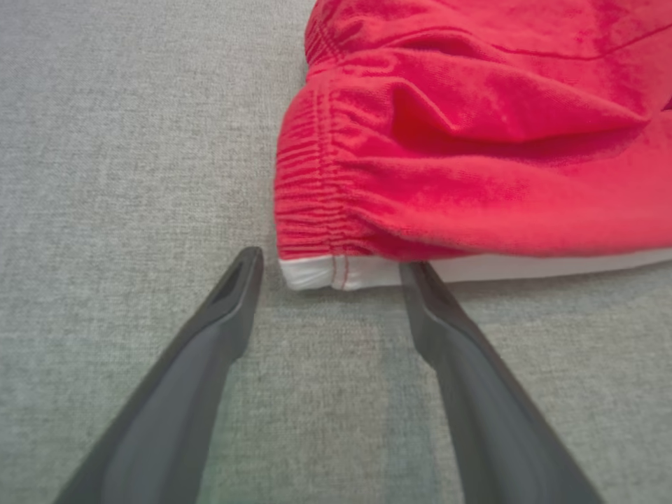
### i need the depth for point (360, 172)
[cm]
Maybe 8.8 centimetres.

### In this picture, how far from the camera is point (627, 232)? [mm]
That's 99 millimetres.

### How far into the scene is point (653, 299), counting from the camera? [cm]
That's 12.9 centimetres.

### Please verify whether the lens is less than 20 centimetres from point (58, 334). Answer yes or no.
yes

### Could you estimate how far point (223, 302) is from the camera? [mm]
Approximately 81 millimetres.

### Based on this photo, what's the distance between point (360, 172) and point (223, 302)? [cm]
Somewhere around 4.7 centimetres.

